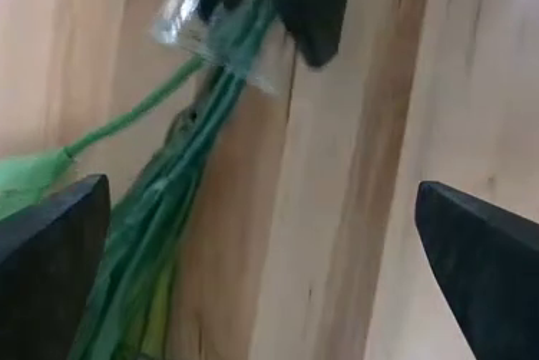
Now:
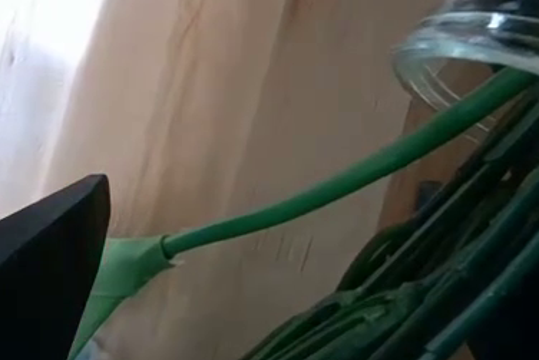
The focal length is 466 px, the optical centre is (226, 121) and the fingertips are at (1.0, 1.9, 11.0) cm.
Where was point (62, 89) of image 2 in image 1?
out of view
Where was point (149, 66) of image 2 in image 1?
[41, 36]
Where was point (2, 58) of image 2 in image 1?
out of view
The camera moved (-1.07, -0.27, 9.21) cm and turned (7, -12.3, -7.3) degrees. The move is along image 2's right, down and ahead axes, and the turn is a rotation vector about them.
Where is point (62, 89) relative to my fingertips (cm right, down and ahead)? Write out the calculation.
In image 1: out of view, so can't triangulate
Depth by eye: about 19.4 cm
Right of the camera = (x - centre x) * depth / focal length = (62 - 226) * 19.4 / 466 = -6.8 cm
Down from the camera = (y - centre y) * depth / focal length = (89 - 121) * 19.4 / 466 = -1.3 cm
From the fingertips = (right, down, depth) - fingertips = (-6.8, -1.3, 19.4) - (1.0, 1.9, 11.0) = (-7.8, -3.2, 8.4) cm
Between the fingers? no
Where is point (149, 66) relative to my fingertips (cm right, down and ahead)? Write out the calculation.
In image 1: (41, 36)
Lens distortion: small, but the shift is too small to rely on once the turn is undone
Depth by eye: about 16.8 cm
Right of the camera = (x - centre x) * depth / focal length = (149 - 226) * 16.8 / 466 = -2.8 cm
Down from the camera = (y - centre y) * depth / focal length = (66 - 121) * 16.8 / 466 = -2.0 cm
From the fingertips = (right, down, depth) - fingertips = (-2.8, -2.0, 16.8) - (1.0, 1.9, 11.0) = (-3.8, -3.9, 5.8) cm
Between the fingers? no
